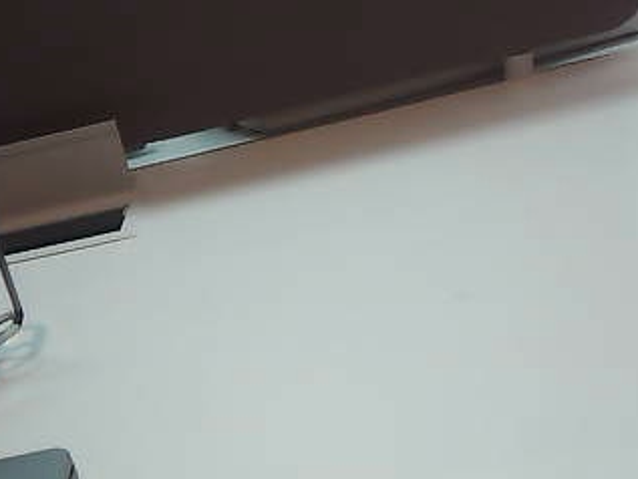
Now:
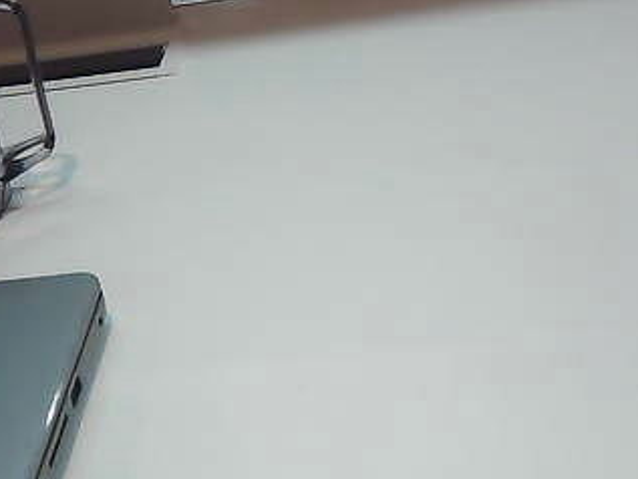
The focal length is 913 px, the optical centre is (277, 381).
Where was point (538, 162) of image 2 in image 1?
[482, 294]
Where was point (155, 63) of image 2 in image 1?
[117, 227]
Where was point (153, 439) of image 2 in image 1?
out of view
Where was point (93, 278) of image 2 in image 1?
[64, 453]
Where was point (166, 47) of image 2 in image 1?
[126, 210]
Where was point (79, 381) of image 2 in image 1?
out of view
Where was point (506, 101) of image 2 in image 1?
[447, 237]
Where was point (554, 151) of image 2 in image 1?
[496, 283]
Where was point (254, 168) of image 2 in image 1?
[215, 322]
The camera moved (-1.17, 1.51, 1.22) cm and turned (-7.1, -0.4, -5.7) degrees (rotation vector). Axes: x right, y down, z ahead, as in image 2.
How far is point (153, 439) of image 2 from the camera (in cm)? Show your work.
Match in image 1: out of view, so can't triangulate
Estimated depth ≈ 31.7 cm
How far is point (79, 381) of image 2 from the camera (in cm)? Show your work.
Match in image 1: out of view, so can't triangulate
Estimated depth ≈ 33.5 cm
